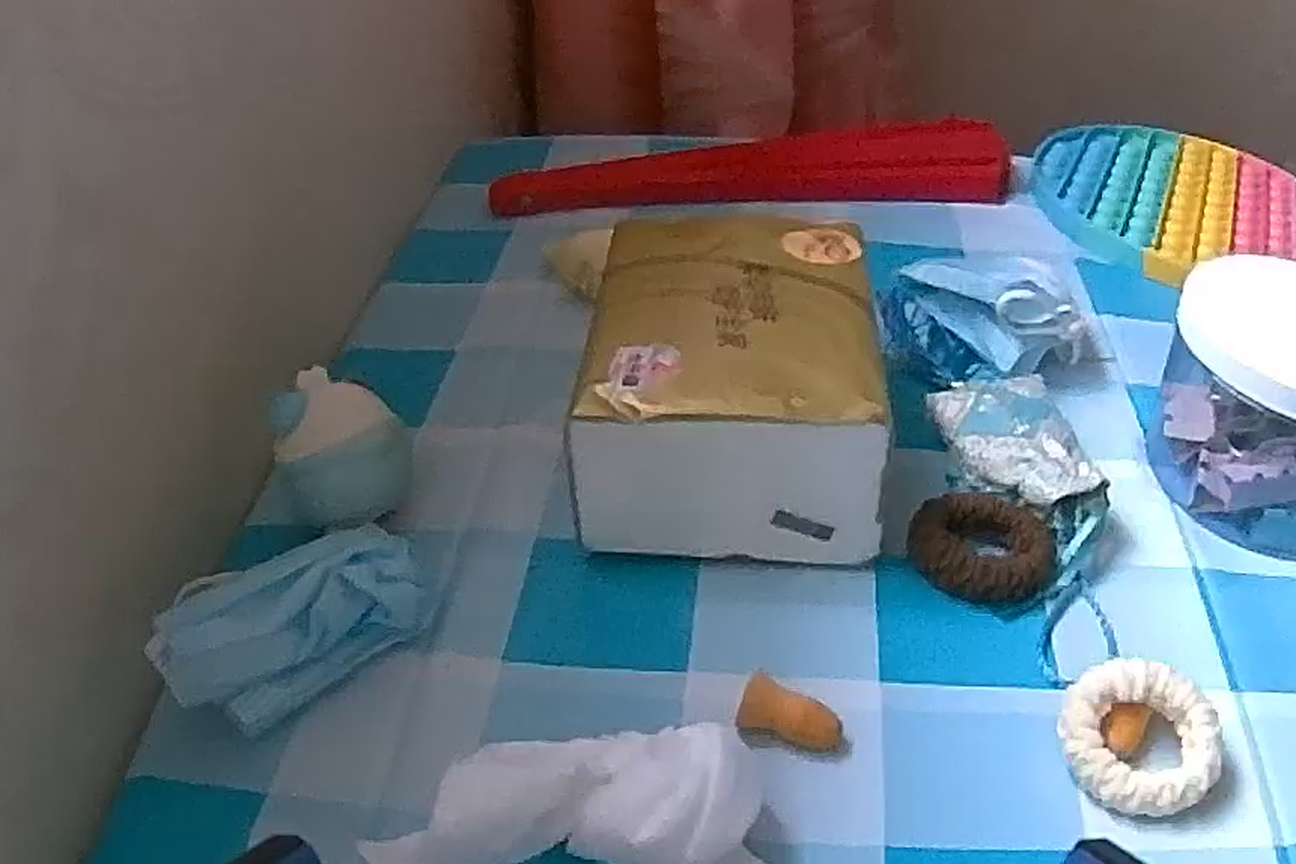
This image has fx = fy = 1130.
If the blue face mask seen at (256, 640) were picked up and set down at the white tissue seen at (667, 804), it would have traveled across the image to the right.
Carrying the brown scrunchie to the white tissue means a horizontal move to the left in the frame.
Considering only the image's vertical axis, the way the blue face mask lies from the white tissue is up.
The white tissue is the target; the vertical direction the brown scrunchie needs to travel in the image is down.
